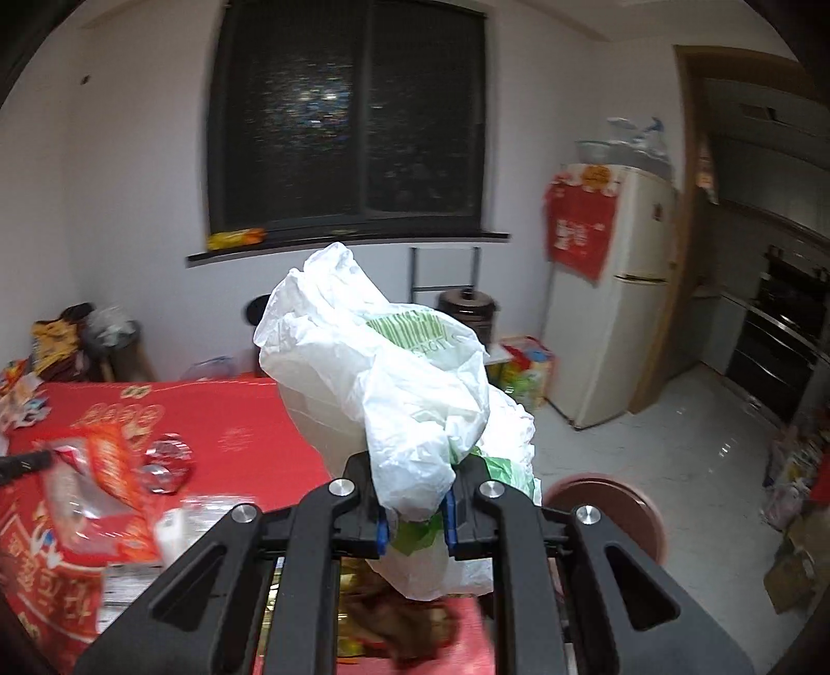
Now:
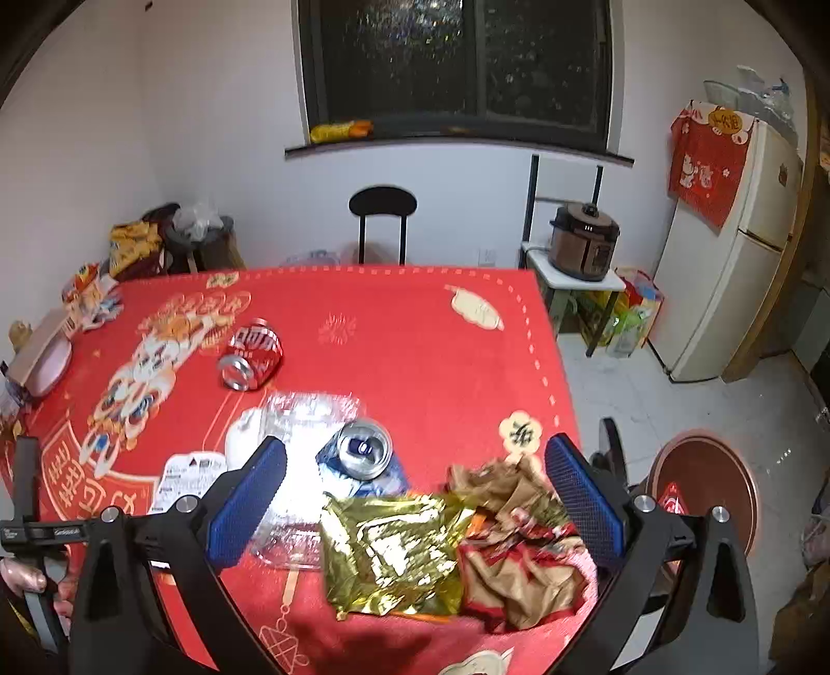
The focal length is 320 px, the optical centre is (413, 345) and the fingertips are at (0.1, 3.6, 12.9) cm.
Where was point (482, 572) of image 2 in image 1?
[364, 618]
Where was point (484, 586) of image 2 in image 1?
[367, 628]
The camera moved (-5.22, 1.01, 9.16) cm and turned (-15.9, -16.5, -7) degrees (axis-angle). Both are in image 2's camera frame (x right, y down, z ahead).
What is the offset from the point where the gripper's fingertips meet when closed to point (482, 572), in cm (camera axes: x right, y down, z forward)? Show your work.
Match in image 1: (364, 618)
Lens distortion: too large to triangulate
Depth by eye ≈ 19.2 cm
Right of the camera ≈ 5.2 cm
Down from the camera ≈ 17.1 cm
From the fingertips = (right, down, depth) - fingertips = (5.2, 17.1, 19.2) - (0.1, 3.6, 12.9) = (5.1, 13.5, 6.3) cm
Between the fingers? no
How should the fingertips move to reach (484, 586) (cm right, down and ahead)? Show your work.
Match in image 1: (367, 628)
Lens distortion: too large to triangulate
Depth by eye ≈ 18.5 cm
Right of the camera ≈ 5.4 cm
Down from the camera ≈ 18.1 cm
From the fingertips = (right, down, depth) - fingertips = (5.4, 18.1, 18.5) - (0.1, 3.6, 12.9) = (5.3, 14.5, 5.6) cm
Between the fingers? no
